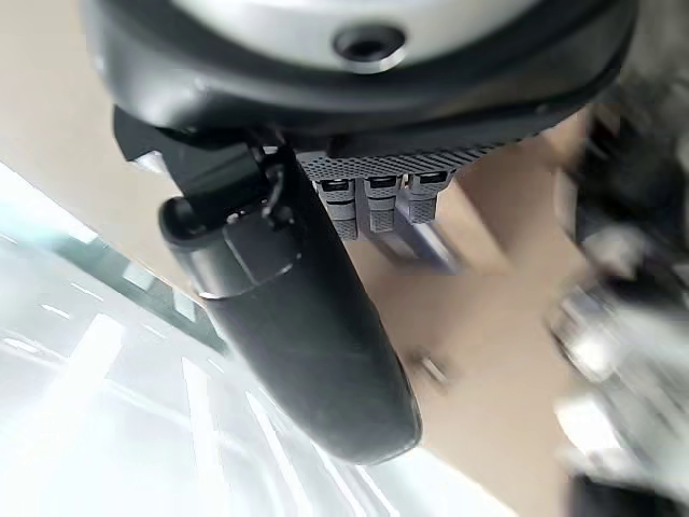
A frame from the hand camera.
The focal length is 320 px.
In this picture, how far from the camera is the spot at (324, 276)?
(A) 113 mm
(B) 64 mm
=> (B) 64 mm
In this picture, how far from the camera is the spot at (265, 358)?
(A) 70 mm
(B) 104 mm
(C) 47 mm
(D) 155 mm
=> (A) 70 mm
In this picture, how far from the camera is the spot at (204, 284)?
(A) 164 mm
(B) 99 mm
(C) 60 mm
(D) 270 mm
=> (C) 60 mm
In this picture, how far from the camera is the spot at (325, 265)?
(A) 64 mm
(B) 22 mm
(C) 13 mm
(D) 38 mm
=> (A) 64 mm
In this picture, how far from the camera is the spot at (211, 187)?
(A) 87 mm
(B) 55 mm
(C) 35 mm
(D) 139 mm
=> (B) 55 mm
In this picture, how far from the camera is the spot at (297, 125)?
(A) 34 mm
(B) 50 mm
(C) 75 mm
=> (B) 50 mm
